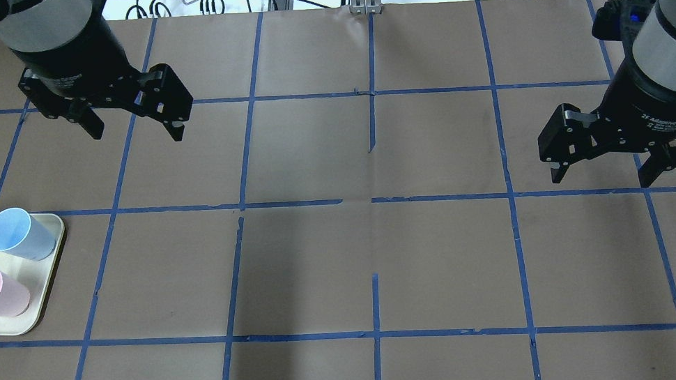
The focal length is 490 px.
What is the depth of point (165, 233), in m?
0.876
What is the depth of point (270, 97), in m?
0.991
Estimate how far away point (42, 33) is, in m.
0.363
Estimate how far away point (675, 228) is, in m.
0.833
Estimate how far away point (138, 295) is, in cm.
83.2
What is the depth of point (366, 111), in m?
0.963
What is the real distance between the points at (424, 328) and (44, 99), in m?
0.596
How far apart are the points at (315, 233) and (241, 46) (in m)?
0.468
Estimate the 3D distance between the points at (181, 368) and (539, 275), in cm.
60.1
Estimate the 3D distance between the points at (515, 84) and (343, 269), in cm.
50.5
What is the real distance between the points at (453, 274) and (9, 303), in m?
0.729
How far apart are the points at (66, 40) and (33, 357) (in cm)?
64.1
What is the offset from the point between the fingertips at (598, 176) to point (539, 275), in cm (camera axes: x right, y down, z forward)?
3.7, 14.7, 28.2
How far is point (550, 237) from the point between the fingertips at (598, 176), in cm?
32.8
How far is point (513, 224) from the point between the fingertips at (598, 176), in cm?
33.0
